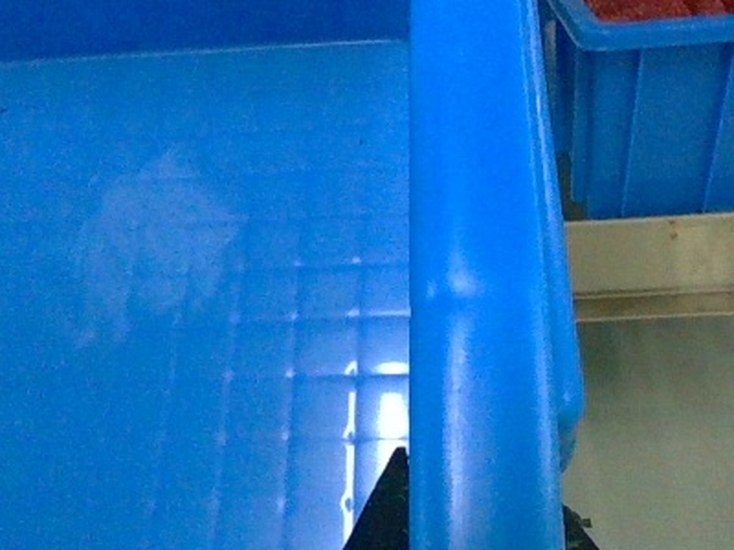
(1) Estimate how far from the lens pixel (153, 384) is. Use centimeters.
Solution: 25.3 cm.
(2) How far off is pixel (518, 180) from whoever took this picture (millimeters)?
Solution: 90 mm.
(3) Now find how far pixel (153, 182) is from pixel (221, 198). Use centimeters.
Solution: 2.9 cm.
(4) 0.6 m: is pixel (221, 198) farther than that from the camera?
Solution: No.
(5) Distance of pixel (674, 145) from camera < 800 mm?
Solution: Yes.
